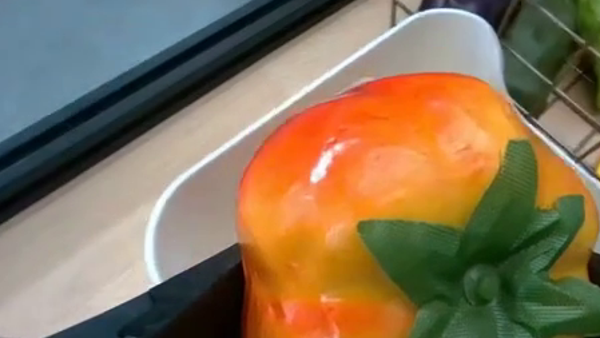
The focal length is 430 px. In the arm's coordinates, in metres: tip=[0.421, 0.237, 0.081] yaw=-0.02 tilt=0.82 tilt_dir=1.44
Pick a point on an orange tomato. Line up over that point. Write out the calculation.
Orange tomato: at (400, 243)
Where the gripper would land: (404, 262)
Error right in the image ~ -0.011 m
Error up in the image ~ -0.011 m, ignoring height (the point only appears above the landing spot because of the viewpoint)
Image right, in the arm's axes = (cos(yaw), sin(yaw)) = (cos(-0.02), sin(-0.02)) = (1.000, -0.020)
Image up, in the arm's axes = (-sin(yaw), cos(yaw)) = (0.020, 1.000)
Move = error right * image right + error up * image up = -0.011 * (1.000, -0.020) + (-0.011) * (0.020, 1.000) = (-0.011, -0.011) m
Goal = tip + move = (0.421, 0.237) + (-0.011, -0.011) = (0.410, 0.226) m
Length of the move = sqrt((-0.011)**2 + (-0.011)**2) = 0.016 m
Lined up before the move (within 0.02 m)? 0.016 < 0.02, so yes
